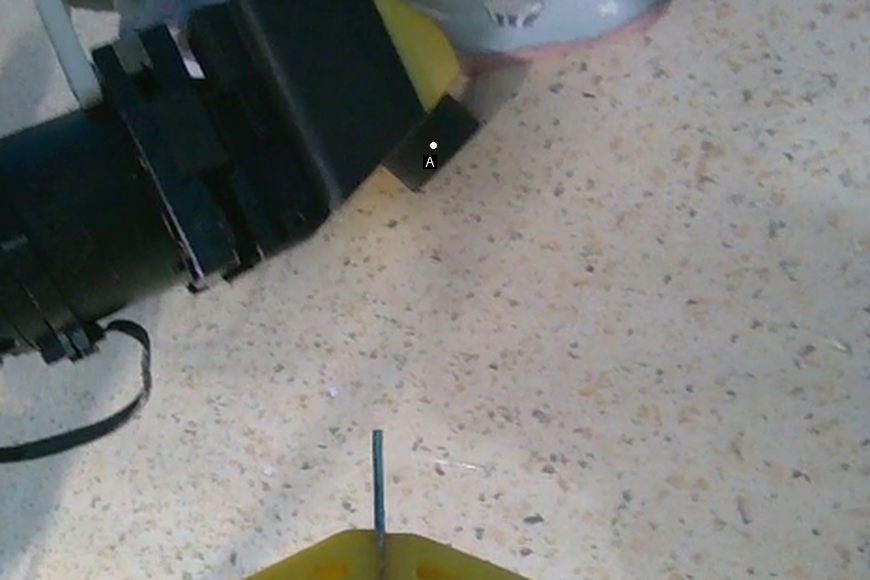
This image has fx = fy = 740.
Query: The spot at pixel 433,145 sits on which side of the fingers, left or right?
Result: Right.
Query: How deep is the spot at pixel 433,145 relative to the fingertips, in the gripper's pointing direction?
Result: Approx. 6 inches.
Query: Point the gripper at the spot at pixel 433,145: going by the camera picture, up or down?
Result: That's a move up.
